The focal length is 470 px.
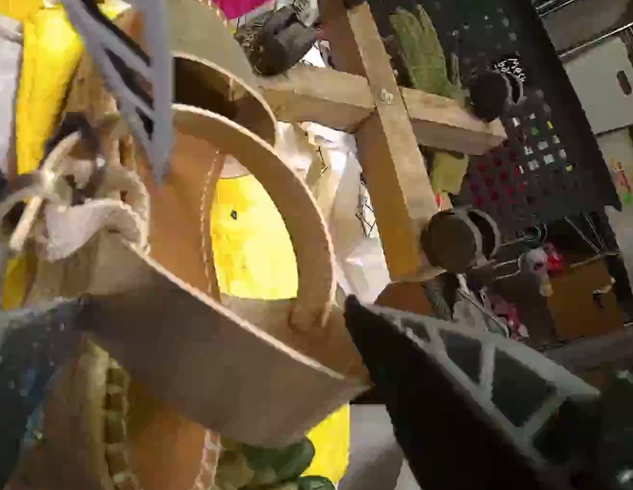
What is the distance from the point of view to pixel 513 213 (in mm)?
767

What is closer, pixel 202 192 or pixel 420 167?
pixel 202 192

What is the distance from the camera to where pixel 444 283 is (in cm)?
192.4

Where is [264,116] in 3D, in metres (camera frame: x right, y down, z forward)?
(-0.021, -0.055, 0.199)

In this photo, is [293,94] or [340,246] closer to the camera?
[293,94]

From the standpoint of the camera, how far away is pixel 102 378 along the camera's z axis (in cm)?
13.1

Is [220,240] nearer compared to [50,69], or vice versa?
[50,69]

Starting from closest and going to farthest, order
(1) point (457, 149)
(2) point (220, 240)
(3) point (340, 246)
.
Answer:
1. (2) point (220, 240)
2. (3) point (340, 246)
3. (1) point (457, 149)

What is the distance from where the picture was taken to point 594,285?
6.682 ft

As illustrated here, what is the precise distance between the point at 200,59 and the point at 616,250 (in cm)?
223.8

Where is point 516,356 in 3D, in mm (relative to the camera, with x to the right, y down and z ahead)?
(35, 20, 87)

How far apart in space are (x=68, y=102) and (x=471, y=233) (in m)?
0.275

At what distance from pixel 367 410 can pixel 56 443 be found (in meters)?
1.177

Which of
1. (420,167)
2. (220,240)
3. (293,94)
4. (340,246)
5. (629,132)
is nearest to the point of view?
(220,240)

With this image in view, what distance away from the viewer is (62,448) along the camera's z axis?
13.1cm

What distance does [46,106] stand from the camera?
182 mm

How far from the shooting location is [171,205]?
0.621 ft

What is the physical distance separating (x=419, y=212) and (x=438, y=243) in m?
0.039

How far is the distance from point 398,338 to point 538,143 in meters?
0.719

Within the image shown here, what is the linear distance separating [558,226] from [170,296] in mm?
2306

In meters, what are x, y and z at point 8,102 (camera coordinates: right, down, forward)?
(-0.133, -0.061, 0.175)

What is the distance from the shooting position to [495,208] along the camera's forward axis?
0.774m

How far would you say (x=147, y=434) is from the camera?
15.4 cm
